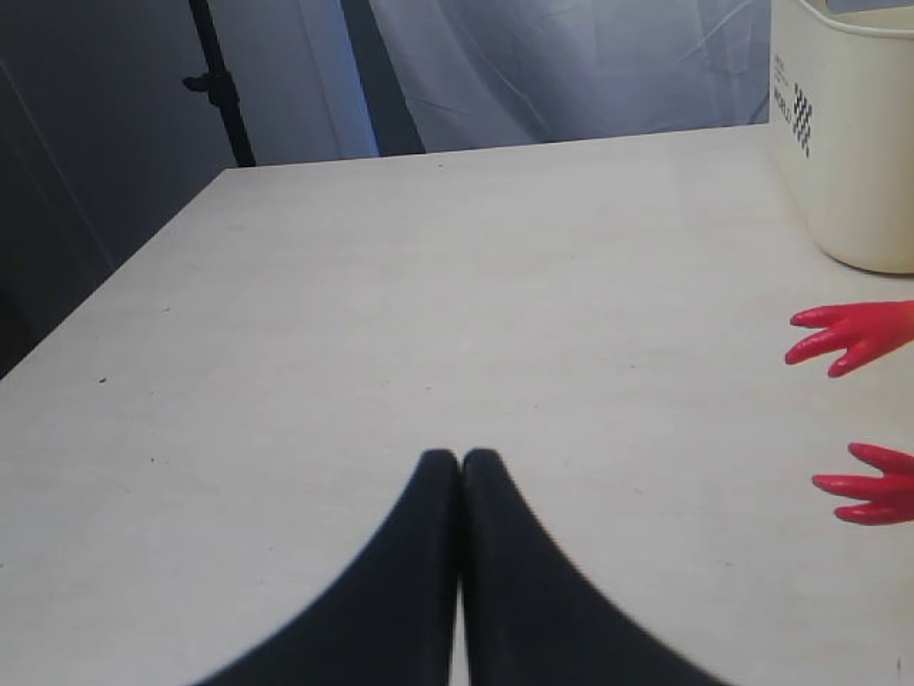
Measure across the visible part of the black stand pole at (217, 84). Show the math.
Physical span ≈ 4.5 cm
Edge pixels: (194, 92), (232, 80)
Span in pixels = sqrt((232 - 194)^2 + (92 - 80)^2) = 40 px
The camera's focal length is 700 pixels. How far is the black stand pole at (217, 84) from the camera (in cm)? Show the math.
Depth = focal length * physical span / span in pixels = 700 * 4.5 / 40 = 78.8 cm
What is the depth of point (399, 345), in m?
0.44
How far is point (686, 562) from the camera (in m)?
0.29
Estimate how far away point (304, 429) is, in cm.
39.1
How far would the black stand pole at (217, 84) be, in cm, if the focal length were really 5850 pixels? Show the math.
Depth = focal length * physical span / span in pixels = 5850 * 4.5 / 40 = 658.1 cm
